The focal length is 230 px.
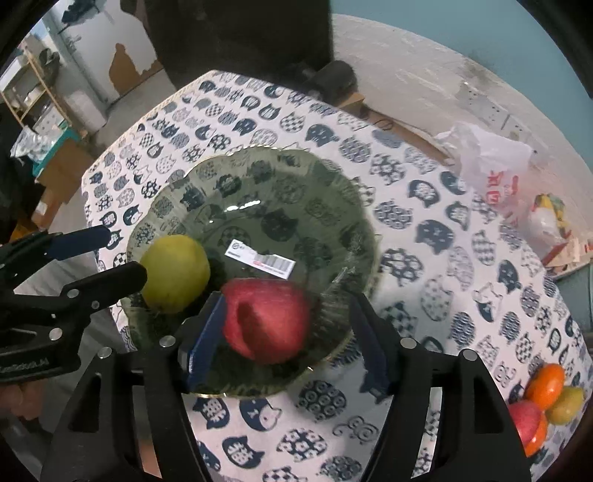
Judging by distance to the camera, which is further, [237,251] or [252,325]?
[237,251]

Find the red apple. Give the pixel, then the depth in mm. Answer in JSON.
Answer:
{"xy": [267, 321], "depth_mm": 134}

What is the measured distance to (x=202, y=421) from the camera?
15.4cm

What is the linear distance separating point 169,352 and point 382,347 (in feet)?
0.250

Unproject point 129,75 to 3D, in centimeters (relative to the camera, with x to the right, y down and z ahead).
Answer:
(-157.5, -165.4, 142.5)

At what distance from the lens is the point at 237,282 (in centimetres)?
14.9

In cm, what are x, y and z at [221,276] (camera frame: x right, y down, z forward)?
(-6.8, 3.7, 22.9)

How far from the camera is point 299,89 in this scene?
2.240 feet

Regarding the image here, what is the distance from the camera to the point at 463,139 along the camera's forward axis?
0.431 meters

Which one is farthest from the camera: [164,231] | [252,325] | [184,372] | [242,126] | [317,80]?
[317,80]

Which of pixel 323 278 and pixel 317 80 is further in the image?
pixel 317 80

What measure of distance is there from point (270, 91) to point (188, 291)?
0.337 m

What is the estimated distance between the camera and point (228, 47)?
1.457 ft

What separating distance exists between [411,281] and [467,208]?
11.5 cm

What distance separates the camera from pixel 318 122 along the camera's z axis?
0.285 meters

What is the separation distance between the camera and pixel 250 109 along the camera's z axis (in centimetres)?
33.8

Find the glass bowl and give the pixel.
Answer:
(334, 208)

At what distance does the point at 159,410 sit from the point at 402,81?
0.894 metres

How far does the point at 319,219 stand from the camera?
24.1cm
